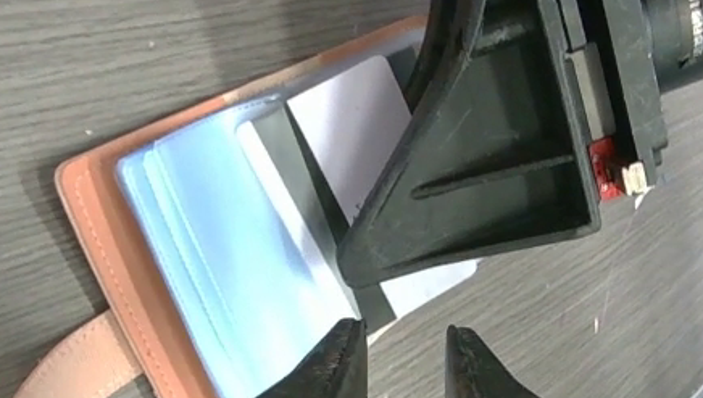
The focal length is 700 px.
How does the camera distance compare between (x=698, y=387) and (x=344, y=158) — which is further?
(x=698, y=387)

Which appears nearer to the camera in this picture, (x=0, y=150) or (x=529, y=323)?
(x=0, y=150)

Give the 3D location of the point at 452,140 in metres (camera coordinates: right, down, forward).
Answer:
(0.030, -0.017, 0.204)

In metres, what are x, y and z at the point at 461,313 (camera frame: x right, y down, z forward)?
(0.048, 0.050, 0.298)

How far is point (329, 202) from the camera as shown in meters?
0.232

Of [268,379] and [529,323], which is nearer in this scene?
[268,379]

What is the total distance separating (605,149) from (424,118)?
5.4 cm

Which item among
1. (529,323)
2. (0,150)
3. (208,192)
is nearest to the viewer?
(0,150)

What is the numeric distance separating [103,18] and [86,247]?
0.209ft

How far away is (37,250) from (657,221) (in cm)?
35.3

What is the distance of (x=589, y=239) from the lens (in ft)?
1.199

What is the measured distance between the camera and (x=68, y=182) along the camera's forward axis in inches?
7.48

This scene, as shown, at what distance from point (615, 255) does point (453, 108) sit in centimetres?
22.5

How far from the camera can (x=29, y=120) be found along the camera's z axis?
0.622 ft

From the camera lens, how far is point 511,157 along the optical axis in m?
0.205

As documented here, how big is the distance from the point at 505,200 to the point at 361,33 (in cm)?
9.2

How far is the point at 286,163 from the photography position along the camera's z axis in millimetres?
223

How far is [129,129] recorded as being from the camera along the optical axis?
0.206 metres

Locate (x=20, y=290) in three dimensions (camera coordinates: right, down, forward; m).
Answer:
(-0.085, 0.024, 0.186)

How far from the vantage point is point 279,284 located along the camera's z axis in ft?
0.725

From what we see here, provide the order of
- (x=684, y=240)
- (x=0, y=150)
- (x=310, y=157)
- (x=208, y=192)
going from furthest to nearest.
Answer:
(x=684, y=240), (x=310, y=157), (x=208, y=192), (x=0, y=150)

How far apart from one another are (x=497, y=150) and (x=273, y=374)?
0.097m

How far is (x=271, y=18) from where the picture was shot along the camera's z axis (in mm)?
238
